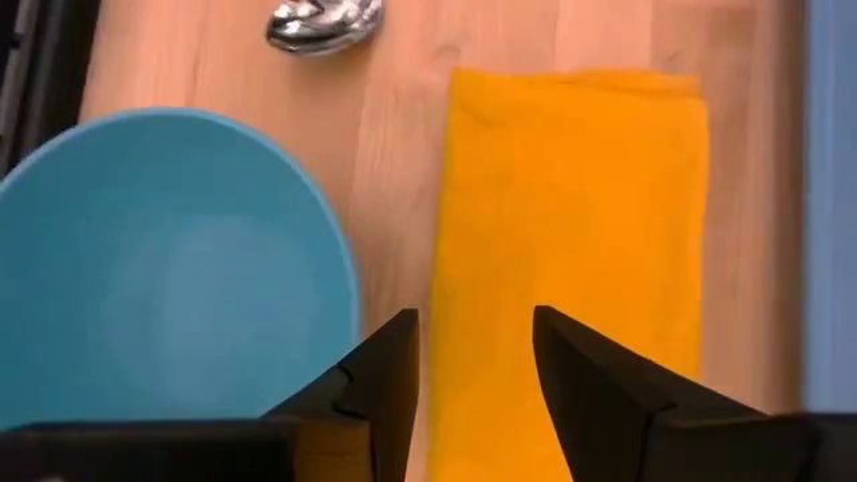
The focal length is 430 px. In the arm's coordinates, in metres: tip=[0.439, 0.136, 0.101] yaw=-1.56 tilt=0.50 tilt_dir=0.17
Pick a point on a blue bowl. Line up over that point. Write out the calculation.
Blue bowl: pixel (162, 269)
Spot straight below the gripper: (471, 316)
Offset right in the picture ~ -0.140 m
Offset up in the picture ~ 0.021 m
Picture right, in the arm's axes = (cos(yaw), sin(yaw)) = (cos(-1.56), sin(-1.56)) = (0.011, -1.000)
Picture up, in the arm's axes = (-sin(yaw), cos(yaw)) = (1.000, 0.011)
Move = offset right * picture right + offset up * picture up = -0.140 * (0.011, -1.000) + 0.021 * (1.000, 0.011) = (0.019, 0.140) m
New position = tip + move = (0.439, 0.136) + (0.019, 0.140) = (0.458, 0.276) m
Length of the move = sqrt(0.019**2 + 0.140**2) = 0.141 m
Already lined up (within 0.02 m)? 0.141 >= 0.02, so no
